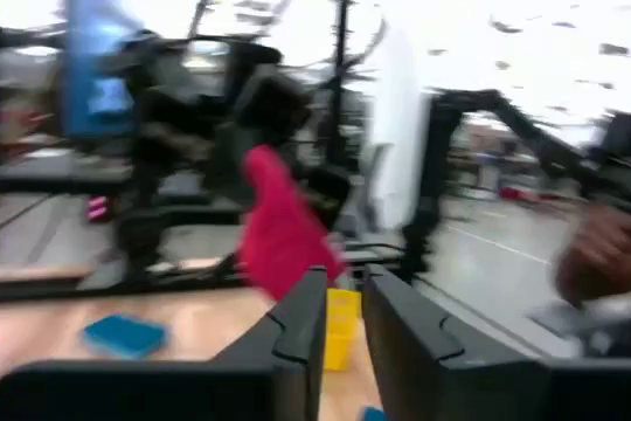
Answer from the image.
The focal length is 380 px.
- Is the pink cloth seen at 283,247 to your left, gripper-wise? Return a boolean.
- true
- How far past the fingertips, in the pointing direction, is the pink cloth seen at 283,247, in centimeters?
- 11.5 cm
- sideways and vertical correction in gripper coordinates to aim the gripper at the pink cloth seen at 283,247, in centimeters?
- 2.8 cm to the left; 4.3 cm down
